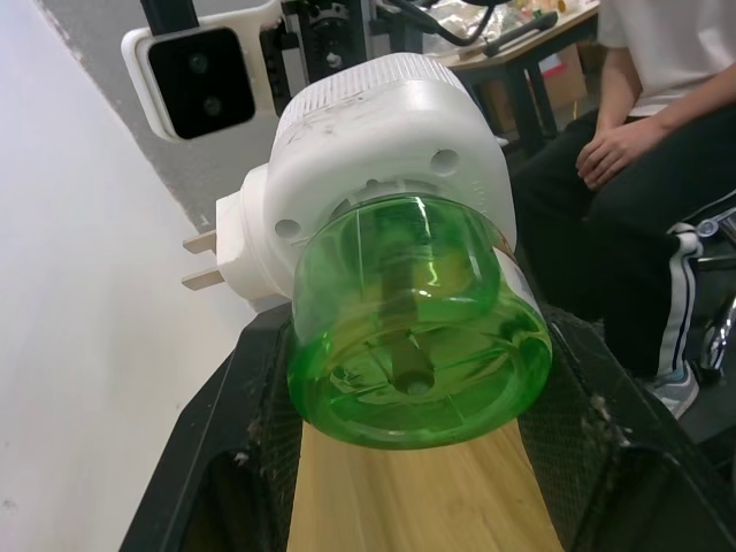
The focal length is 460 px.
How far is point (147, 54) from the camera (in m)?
0.173
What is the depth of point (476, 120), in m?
0.087
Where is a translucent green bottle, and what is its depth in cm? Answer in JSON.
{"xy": [422, 350], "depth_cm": 6.6}
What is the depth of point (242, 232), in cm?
10.5
